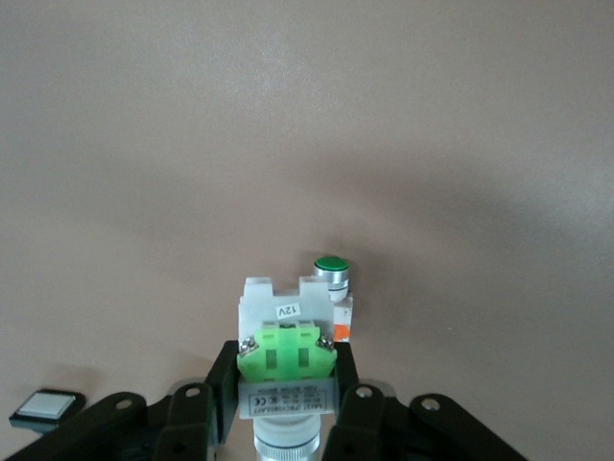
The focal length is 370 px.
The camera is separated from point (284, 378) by 14.1 centimeters.
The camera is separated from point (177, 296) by 31.4 centimeters.
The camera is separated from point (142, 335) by 32.9 centimeters.
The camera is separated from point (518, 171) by 25.8 centimeters.
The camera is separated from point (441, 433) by 9.7 centimeters.
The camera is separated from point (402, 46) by 24.6 centimeters.
